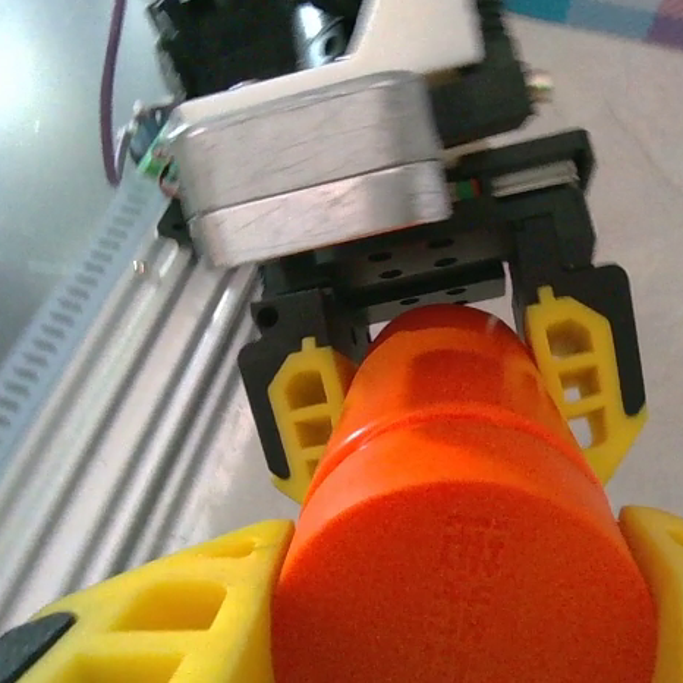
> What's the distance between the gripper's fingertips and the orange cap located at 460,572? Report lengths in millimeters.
approx 33 mm
